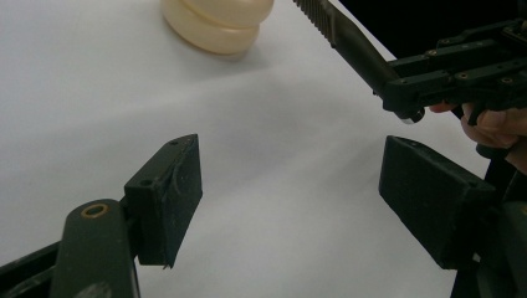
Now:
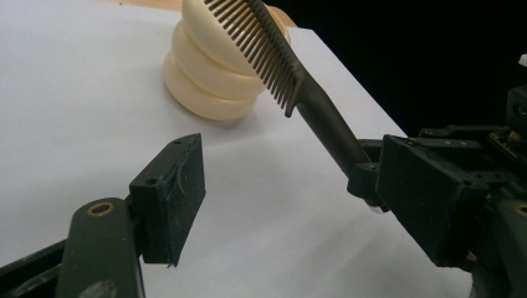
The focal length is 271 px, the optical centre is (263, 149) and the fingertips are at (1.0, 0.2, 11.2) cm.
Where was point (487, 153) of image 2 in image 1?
[503, 47]
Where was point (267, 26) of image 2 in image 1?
out of view
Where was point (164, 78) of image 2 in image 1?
[162, 10]
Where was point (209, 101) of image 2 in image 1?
[212, 30]
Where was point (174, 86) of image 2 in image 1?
[174, 16]
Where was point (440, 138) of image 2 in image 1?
[457, 44]
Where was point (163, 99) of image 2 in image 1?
[163, 33]
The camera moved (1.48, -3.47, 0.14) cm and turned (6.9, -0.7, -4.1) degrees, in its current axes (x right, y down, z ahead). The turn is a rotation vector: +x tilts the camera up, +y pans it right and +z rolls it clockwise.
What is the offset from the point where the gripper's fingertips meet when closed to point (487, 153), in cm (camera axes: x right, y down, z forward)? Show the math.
Match in image 1: (503, 47)
Lens distortion: small
Without the rotation = (503, 47) rotated by (-6.9, 0.7, 4.1) degrees = (506, 99)
Shift in y = 99 - 153 = -54 px
Pixels from centre = 99 - 149 = -50 px
Depth = (focal length * move down - pixels from centre * move ahead) / shift = (271 * (-3.47) - (-50) * 0.14) / (-54) = (-940.37 - (-7)) / (-54) = -933.37 / (-54) = 17.3 cm
Right of the camera ≈ 14.5 cm
Down from the camera ≈ 0.3 cm
From the fingertips = (right, down, depth) - fingertips = (14.5, 0.3, 17.3) - (1.0, 0.2, 11.2) = (13.5, 0.1, 6.1) cm
Would closing now pinch that exact spot? no
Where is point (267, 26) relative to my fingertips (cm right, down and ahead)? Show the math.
Match in image 1: out of view, so can't triangulate
Depth ≈ 12.9 cm
Right of the camera = (x - centre x) * depth / focal length = (267 - 263) * 12.9 / 271 = 0.2 cm
Down from the camera = (y - centre y) * depth / focal length = (26 - 149) * 12.9 / 271 = -5.9 cm
From the fingertips = (right, down, depth) - fingertips = (0.2, -5.9, 12.9) - (1.0, 0.2, 11.2) = (-0.8, -6.1, 1.7) cm
Would closing now pinch that exact spot? no
